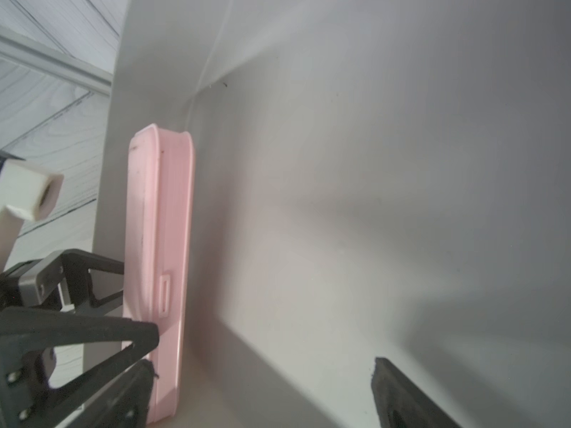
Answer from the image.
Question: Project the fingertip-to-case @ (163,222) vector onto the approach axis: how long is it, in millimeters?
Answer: About 65 millimetres.

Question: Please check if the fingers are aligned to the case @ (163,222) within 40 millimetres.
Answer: No.

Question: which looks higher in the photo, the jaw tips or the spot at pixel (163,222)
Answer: The spot at pixel (163,222).

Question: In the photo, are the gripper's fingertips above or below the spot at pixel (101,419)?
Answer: Above.

